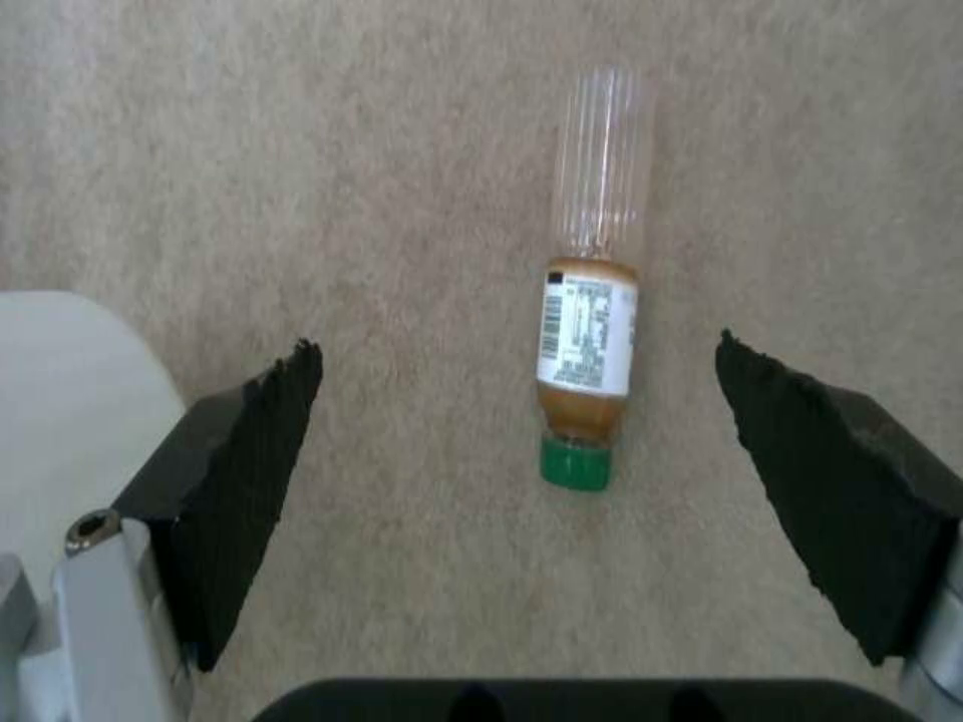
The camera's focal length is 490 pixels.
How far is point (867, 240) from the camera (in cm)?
24.1
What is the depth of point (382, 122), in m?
0.364
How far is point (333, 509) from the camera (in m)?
0.372
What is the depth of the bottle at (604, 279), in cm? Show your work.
True span: about 4.8 cm
Edge pixels: (545, 274), (638, 282)
Span in pixels = sqrt((638 - 545)^2 + (282 - 274)^2) = 93 px
Distance from the camera = focal length * true span / span in pixels = 490 * 4.8 / 93 = 25.3 cm
